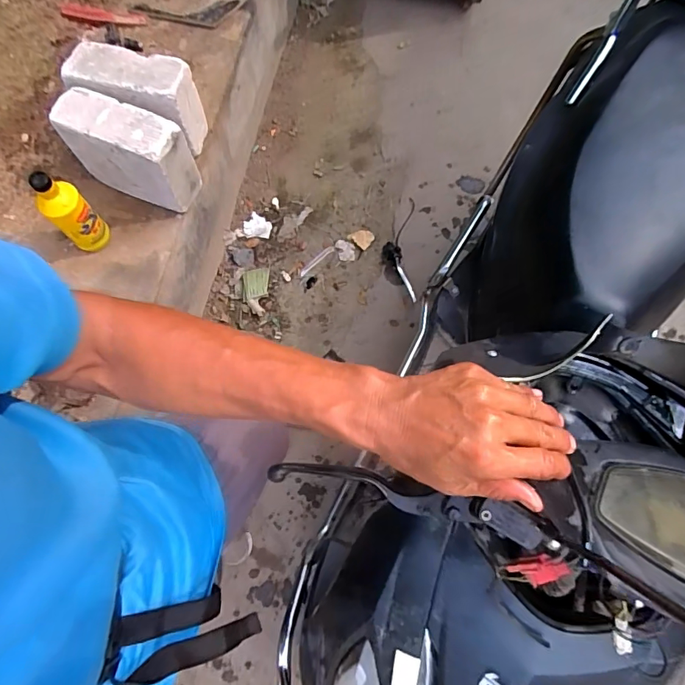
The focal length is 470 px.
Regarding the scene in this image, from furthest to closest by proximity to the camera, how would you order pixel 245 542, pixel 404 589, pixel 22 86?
1. pixel 245 542
2. pixel 22 86
3. pixel 404 589

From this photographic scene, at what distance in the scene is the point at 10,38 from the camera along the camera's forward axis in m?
1.08

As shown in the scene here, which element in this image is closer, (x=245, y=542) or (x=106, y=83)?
(x=106, y=83)

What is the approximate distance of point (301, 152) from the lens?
5.752 ft

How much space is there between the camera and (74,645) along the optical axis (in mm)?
305

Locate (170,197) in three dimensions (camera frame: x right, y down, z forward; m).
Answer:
(-0.377, -0.318, 1.033)

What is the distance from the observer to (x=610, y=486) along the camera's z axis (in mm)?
379

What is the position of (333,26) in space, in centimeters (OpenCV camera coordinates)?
(-3.8, -128.5, 191.6)

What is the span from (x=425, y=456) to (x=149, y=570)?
0.28 meters

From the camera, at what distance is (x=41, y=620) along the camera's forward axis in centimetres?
27.2

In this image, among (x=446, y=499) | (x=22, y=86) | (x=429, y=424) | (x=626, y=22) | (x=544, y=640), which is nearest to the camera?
(x=429, y=424)

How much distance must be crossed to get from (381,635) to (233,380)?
1.316 feet

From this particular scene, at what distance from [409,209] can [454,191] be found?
0.18m

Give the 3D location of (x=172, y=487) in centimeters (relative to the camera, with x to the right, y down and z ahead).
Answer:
(-18.4, 15.7, 51.0)

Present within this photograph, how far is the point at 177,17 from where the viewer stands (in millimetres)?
1218

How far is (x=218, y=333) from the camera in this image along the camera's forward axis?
0.38 m

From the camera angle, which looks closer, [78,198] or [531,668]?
[531,668]

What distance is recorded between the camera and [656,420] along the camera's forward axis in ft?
1.84

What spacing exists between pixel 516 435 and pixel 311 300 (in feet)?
4.14

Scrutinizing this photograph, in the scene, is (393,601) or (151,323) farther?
(393,601)

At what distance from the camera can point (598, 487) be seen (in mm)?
374

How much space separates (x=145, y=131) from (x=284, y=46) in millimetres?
1201

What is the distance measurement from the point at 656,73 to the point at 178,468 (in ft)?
3.21
